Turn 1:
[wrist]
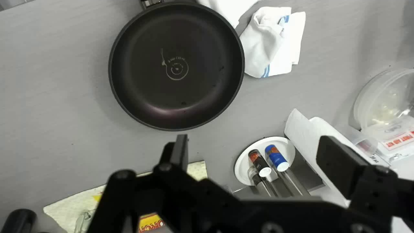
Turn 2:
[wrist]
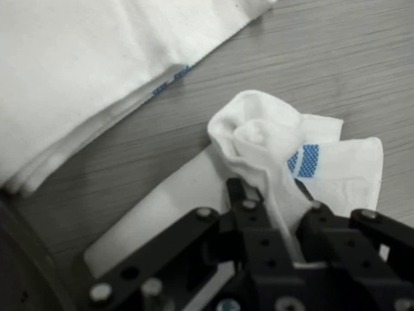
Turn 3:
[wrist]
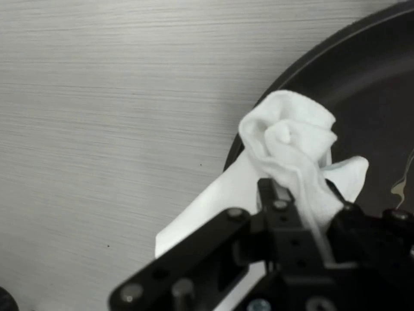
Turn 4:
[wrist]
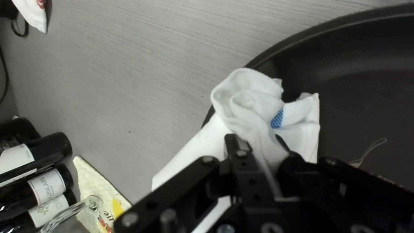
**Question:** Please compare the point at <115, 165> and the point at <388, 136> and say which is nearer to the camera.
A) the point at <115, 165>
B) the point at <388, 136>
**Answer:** B

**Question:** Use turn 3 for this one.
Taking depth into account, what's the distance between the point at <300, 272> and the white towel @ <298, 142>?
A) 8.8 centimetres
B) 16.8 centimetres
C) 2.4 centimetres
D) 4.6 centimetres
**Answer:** A

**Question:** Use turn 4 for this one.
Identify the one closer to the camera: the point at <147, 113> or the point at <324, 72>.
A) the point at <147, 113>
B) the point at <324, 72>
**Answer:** B

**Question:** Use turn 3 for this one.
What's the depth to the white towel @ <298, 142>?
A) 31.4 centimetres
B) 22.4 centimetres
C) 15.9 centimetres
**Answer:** C

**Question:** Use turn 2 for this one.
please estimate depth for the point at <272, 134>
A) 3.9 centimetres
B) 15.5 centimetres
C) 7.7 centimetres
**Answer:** B

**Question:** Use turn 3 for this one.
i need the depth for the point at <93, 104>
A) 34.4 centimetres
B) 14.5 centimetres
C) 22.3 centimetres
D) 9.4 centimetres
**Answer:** A

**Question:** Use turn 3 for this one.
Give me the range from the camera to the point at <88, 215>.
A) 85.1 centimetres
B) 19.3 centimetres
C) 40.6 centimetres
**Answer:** C

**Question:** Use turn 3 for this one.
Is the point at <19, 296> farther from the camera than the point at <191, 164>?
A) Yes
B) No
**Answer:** A

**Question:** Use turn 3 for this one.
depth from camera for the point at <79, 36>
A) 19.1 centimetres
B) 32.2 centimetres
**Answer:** B

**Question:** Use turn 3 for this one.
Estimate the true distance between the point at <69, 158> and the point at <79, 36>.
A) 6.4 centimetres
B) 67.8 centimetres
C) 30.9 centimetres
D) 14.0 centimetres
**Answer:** D

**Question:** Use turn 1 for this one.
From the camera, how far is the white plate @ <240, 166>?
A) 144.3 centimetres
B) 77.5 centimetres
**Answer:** B

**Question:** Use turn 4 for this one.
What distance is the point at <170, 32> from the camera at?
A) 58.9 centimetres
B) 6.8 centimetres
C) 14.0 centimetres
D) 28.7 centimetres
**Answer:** D

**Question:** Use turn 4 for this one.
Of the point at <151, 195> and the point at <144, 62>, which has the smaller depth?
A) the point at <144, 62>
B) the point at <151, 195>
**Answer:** B

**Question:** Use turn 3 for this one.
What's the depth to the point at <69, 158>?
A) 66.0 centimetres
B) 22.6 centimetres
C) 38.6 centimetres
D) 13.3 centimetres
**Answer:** C

